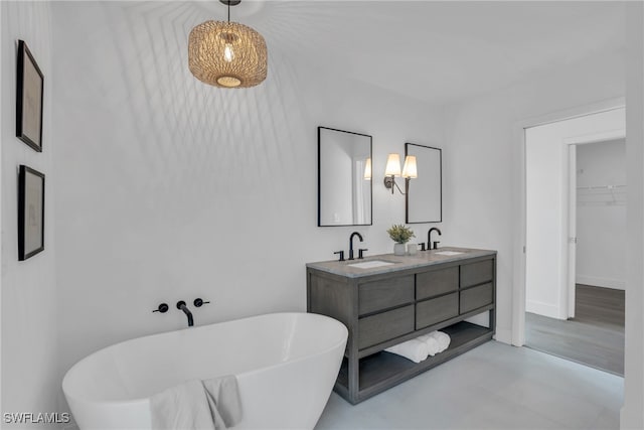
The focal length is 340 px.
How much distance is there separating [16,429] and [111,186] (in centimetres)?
128

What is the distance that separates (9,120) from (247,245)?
157 centimetres

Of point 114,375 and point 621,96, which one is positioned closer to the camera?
point 114,375

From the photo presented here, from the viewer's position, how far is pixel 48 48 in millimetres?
1797

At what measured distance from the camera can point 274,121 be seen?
268 centimetres

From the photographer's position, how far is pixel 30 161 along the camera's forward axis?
1.44m

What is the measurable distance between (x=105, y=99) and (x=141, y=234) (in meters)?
0.83

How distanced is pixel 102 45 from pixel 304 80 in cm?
143

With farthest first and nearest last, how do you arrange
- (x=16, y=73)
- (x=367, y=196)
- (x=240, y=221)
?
(x=367, y=196)
(x=240, y=221)
(x=16, y=73)

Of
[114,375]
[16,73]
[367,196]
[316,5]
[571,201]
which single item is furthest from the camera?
[571,201]

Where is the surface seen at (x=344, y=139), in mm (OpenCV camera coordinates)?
(205, -682, 3062)

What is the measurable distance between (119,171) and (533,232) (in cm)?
462

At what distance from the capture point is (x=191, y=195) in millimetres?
2301

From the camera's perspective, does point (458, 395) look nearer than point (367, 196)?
Yes

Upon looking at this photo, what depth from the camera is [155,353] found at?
6.57ft

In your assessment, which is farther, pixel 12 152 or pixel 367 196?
pixel 367 196

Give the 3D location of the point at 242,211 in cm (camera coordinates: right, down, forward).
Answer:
(-59, -2, 252)

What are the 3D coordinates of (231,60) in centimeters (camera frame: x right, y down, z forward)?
(-43, -73, 162)

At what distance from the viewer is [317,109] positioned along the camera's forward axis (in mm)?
2928

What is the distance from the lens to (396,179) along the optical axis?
11.6 feet

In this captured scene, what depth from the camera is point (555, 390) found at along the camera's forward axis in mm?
2496

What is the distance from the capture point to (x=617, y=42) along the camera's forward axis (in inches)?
102

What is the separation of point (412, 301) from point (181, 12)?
2.63m
